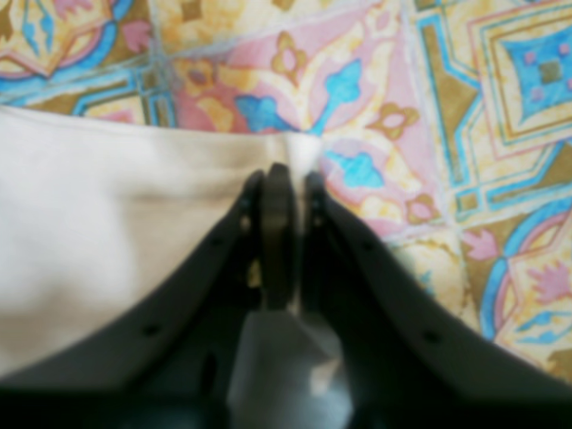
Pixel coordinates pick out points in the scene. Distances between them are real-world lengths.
distance from point (34, 17) to point (447, 174) is roughly 15.8 cm
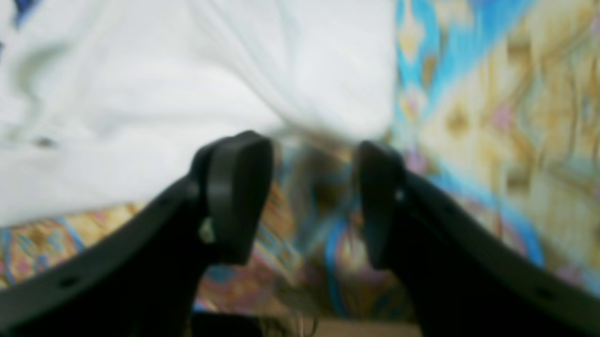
distance from point (473, 84) to point (6, 21) is roughly 27.2 cm
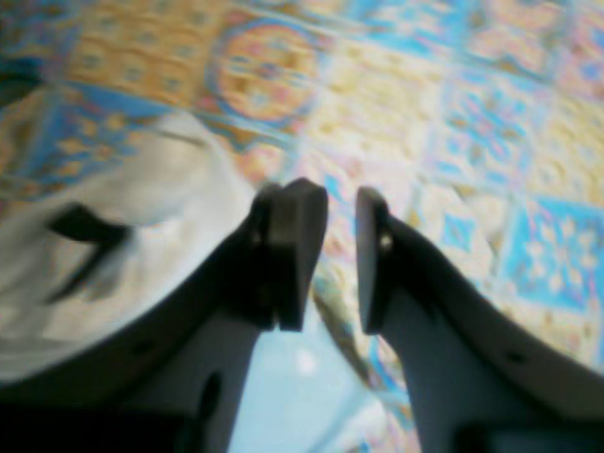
distance from point (474, 307) to point (436, 195) is roughly 20.1 cm
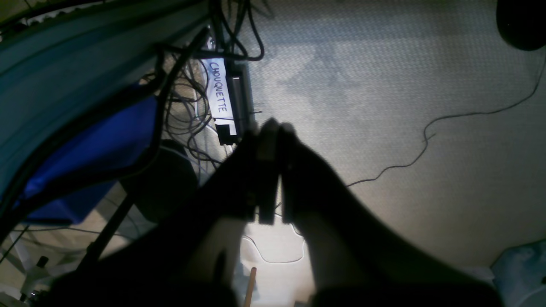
distance from point (399, 148) to point (472, 188) is roughly 29.1 cm
